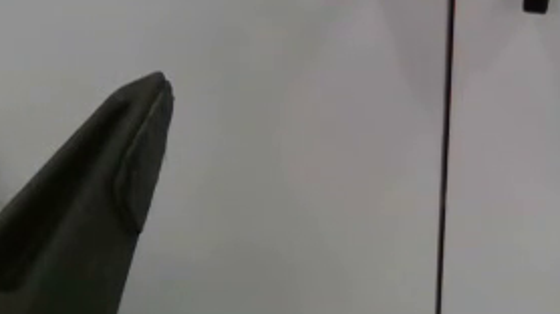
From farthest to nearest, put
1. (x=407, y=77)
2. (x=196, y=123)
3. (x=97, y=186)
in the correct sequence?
(x=196, y=123), (x=407, y=77), (x=97, y=186)

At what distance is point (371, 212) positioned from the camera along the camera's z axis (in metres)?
0.441

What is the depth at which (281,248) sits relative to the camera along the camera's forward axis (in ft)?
1.678

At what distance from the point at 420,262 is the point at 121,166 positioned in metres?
0.383

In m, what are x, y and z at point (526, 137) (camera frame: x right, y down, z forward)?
(0.137, -0.010, 0.348)

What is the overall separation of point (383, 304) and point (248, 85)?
0.712ft

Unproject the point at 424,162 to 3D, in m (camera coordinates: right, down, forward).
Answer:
(0.088, 0.003, 0.391)

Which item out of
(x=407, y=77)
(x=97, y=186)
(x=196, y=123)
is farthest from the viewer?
(x=196, y=123)

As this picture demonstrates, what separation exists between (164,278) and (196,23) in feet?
0.981

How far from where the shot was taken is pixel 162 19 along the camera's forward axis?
39.5cm

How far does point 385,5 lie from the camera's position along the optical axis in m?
0.326

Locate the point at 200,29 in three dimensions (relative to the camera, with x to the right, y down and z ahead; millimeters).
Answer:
(-45, -74, 388)

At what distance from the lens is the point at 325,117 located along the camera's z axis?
0.398m

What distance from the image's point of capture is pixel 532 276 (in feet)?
1.393

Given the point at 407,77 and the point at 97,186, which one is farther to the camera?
the point at 407,77

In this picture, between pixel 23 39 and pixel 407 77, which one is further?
pixel 23 39

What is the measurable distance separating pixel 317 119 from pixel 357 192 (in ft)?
0.208

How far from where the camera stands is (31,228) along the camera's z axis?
0.092 m

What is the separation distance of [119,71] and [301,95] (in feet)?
0.413

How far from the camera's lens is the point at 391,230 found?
0.446m

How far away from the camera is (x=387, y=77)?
357 millimetres

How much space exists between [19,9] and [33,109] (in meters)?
0.093

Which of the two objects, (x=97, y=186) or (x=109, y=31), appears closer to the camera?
(x=97, y=186)
